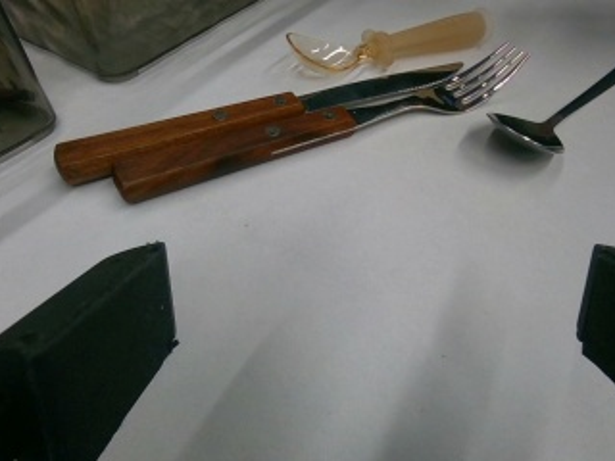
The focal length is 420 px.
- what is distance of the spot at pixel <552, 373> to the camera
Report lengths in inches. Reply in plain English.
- The z-distance from the camera to the spot at pixel <552, 373> is 5.0 inches.
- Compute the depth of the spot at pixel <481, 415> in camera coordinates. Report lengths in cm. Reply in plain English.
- The range from the camera to the spot at pixel <481, 415> is 11.8 centimeters.
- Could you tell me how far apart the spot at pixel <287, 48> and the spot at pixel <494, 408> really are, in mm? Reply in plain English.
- Measured point to point, the spot at pixel <287, 48> and the spot at pixel <494, 408> are 200 millimeters apart.
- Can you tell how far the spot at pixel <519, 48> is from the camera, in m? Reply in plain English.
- In camera coordinates, the spot at pixel <519, 48> has a depth of 0.249 meters.
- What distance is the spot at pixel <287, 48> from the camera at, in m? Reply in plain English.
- From where the picture was taken, the spot at pixel <287, 48> is about 0.230 meters away.
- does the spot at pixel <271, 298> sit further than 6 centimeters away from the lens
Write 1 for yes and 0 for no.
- 1
